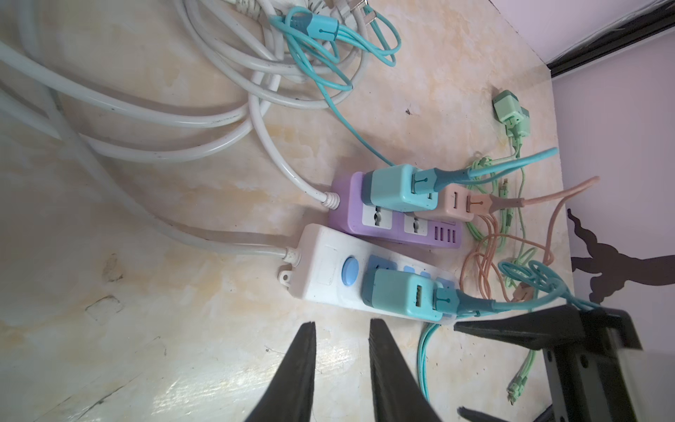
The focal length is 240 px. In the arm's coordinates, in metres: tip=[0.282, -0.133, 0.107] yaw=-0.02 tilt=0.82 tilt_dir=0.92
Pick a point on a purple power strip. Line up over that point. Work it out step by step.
Purple power strip: pixel (352, 218)
Going straight down, the gripper lands at: (267, 294)
Error right in the picture ≈ 0.056 m
Error up in the picture ≈ 0.053 m
Picture right, in the arm's axes = (cos(yaw), sin(yaw)) = (cos(-0.02), sin(-0.02)) = (1.000, -0.020)
Picture up, in the arm's axes = (-sin(yaw), cos(yaw)) = (0.020, 1.000)
Move = error right × picture right + error up × picture up = 0.056 × (1.000, -0.020) + 0.053 × (0.020, 1.000) = (0.057, 0.052) m
New position = tip + move = (0.282, -0.133) + (0.057, 0.052) = (0.339, -0.081) m
Distance to move = √(0.057² + 0.052²) = 0.077 m
Lined up to begin with (within 0.02 m)? 0.077 ≥ 0.02, so no
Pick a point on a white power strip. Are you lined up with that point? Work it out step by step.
White power strip: pixel (315, 282)
Going straight down, the gripper lands at: (267, 294)
Error right in the picture ≈ 0.025 m
Error up in the picture ≈ 0.009 m
Picture right, in the arm's axes = (cos(yaw), sin(yaw)) = (cos(-0.02), sin(-0.02)) = (1.000, -0.020)
Picture up, in the arm's axes = (-sin(yaw), cos(yaw)) = (0.020, 1.000)
Move = error right × picture right + error up × picture up = 0.025 × (1.000, -0.020) + 0.009 × (0.020, 1.000) = (0.025, 0.008) m
New position = tip + move = (0.282, -0.133) + (0.025, 0.008) = (0.307, -0.125) m
Distance to move = √(0.025² + 0.008²) = 0.026 m
Lined up (within 0.02 m)? 0.026 ≥ 0.02, so no
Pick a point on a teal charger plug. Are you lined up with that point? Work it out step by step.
Teal charger plug: pixel (387, 192)
Going straight down, the gripper lands at: (267, 294)
Error right in the picture ≈ 0.065 m
Error up in the picture ≈ 0.068 m
Picture right, in the arm's axes = (cos(yaw), sin(yaw)) = (cos(-0.02), sin(-0.02)) = (1.000, -0.020)
Picture up, in the arm's axes = (-sin(yaw), cos(yaw)) = (0.020, 1.000)
Move = error right × picture right + error up × picture up = 0.065 × (1.000, -0.020) + 0.068 × (0.020, 1.000) = (0.066, 0.067) m
New position = tip + move = (0.282, -0.133) + (0.066, 0.067) = (0.348, -0.066) m
Distance to move = √(0.066² + 0.067²) = 0.094 m
Lined up (within 0.02 m)? 0.094 ≥ 0.02, so no
